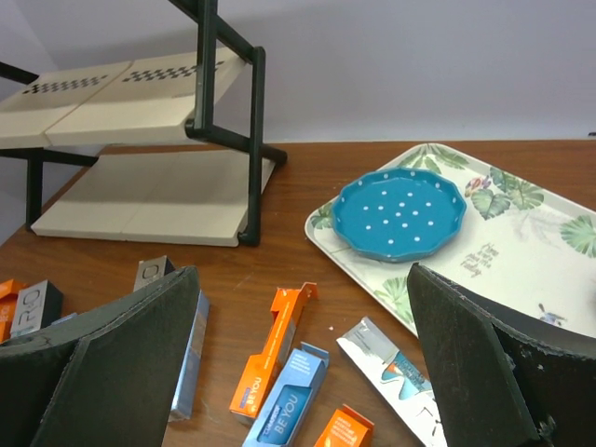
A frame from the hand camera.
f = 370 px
1. Quick check: is the end effector to the right of the blue carton near (x=277, y=423)? Return a boolean.
true
2. Relative to the orange carton near (x=264, y=367), is the gripper positioned on the left or the right in this image?
right
